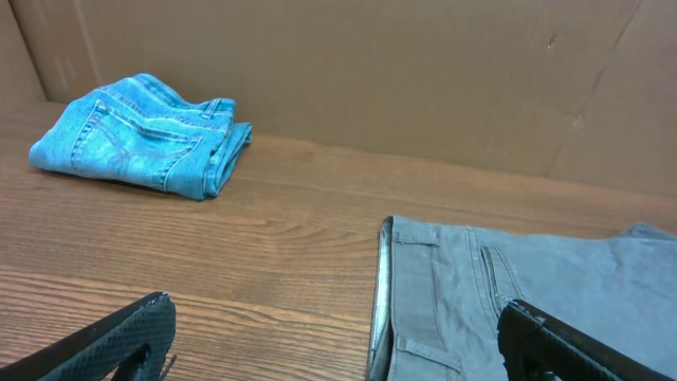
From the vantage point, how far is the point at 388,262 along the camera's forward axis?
1.171 feet

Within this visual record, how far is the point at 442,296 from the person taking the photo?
12.23 inches

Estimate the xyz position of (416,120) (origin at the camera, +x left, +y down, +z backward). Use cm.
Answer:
(-13.1, -12.1, -58.7)

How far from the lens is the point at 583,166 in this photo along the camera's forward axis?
2.019ft

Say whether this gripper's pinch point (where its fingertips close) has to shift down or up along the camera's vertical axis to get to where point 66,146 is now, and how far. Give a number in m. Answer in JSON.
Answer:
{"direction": "up", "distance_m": 0.087}

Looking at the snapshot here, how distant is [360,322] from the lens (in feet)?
0.974

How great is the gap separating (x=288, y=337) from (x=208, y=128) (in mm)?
312

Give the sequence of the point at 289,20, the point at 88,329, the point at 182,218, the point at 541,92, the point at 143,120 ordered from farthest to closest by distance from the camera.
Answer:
1. the point at 541,92
2. the point at 289,20
3. the point at 143,120
4. the point at 182,218
5. the point at 88,329

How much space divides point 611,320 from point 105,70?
0.780 m

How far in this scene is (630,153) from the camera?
59.9 cm

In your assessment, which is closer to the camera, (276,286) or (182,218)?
(276,286)

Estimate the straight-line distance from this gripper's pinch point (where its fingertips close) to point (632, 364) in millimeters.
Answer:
63

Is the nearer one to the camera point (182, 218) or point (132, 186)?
point (182, 218)

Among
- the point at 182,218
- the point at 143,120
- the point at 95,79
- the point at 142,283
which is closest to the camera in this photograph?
the point at 142,283

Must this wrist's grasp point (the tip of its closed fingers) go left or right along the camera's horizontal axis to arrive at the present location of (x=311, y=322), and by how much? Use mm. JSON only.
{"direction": "left", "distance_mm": 23}

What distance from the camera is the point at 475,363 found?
267mm

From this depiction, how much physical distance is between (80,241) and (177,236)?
0.087 metres

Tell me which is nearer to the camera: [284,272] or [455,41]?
[284,272]

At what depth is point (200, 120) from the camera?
492 millimetres

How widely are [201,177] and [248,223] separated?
0.252ft

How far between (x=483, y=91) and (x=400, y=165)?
179 mm

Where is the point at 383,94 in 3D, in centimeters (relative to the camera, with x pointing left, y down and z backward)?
(-7.2, -15.9, -56.7)

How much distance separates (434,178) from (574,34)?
0.964ft

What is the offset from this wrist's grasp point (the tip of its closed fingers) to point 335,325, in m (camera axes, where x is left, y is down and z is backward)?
(0.002, 0.080, -0.196)

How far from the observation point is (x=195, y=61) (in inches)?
21.97

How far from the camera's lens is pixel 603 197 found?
23.18 inches

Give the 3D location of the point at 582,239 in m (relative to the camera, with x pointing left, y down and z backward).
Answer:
(-0.303, 0.061, -0.426)
